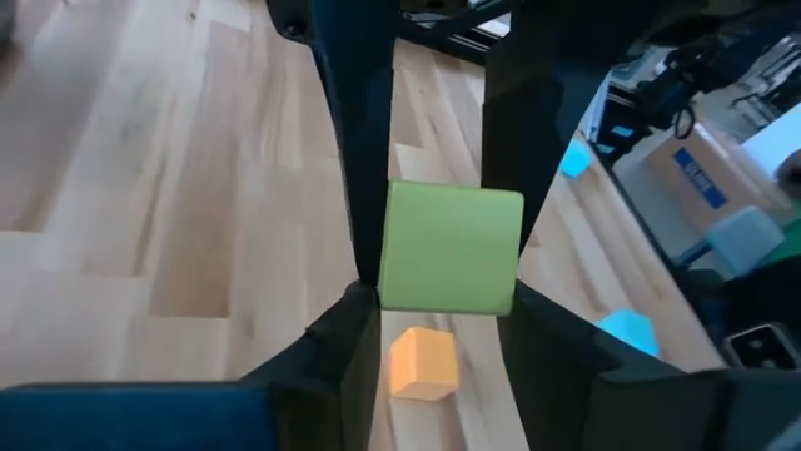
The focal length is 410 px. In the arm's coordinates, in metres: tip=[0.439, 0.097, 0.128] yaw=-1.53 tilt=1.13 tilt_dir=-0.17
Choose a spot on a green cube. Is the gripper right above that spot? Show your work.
Green cube: at (452, 246)
Spot straight below the gripper: (440, 299)
Error right in the image ≈ -0.008 m, after correcting for the viewing angle (in raw pixels, the point is right of the landing spot)
Error up in the image ≈ -0.001 m
Image right, in the arm's axes = (cos(yaw), sin(yaw)) = (cos(-1.53), sin(-1.53)) = (0.041, -0.999)
Image up, in the arm's axes = (-sin(yaw), cos(yaw)) = (0.999, 0.041)
Move = error right × image right + error up × image up = -0.008 × (0.041, -0.999) + (-0.001) × (0.999, 0.041) = (-0.001, 0.008) m
Target = tip + move = (0.439, 0.097) + (-0.001, 0.008) = (0.438, 0.105) m
Length of the move = √((-0.001)² + 0.008²) = 0.008 m
Lined up (within 0.02 m)? 0.008 < 0.02, so yes
